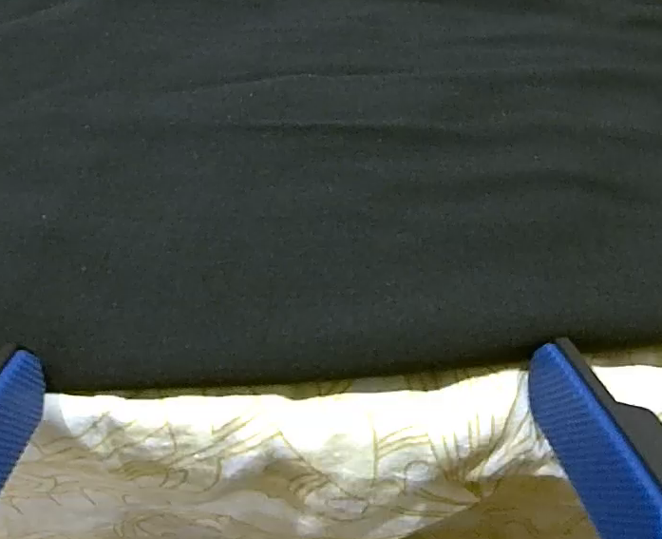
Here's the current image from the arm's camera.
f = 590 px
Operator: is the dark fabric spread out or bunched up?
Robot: it's spread out mostly flat, with a few light wrinkles.
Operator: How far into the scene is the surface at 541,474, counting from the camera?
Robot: 4.5 in
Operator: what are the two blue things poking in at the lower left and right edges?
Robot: the gripper's fingers
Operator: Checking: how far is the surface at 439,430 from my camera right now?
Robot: 4.5 in
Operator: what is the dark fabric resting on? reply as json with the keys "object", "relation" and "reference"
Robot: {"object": "dark fabric", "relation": "on", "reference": "pale cloth with a line pattern"}
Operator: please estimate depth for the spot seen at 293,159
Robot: 6.0 in
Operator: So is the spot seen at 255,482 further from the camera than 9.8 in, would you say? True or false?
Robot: false
